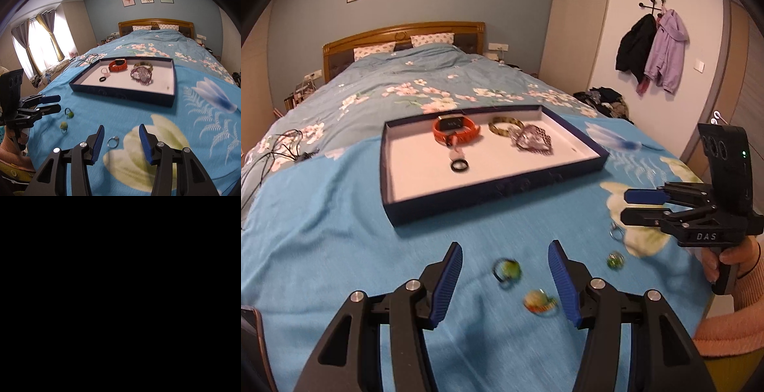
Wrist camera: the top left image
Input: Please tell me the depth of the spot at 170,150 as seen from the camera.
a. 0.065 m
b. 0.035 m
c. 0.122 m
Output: a. 0.065 m
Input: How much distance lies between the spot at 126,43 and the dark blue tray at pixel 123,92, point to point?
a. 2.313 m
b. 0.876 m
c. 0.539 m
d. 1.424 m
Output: b. 0.876 m
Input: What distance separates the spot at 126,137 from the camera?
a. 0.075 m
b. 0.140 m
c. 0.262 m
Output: b. 0.140 m
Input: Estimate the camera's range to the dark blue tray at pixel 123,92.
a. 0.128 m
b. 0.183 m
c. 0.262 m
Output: b. 0.183 m
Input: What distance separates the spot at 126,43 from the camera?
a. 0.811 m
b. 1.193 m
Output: a. 0.811 m
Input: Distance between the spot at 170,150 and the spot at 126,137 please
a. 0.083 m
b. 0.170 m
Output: a. 0.083 m
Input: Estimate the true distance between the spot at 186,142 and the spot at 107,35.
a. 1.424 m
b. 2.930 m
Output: b. 2.930 m
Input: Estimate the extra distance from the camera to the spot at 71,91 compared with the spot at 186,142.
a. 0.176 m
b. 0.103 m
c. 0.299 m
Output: a. 0.176 m
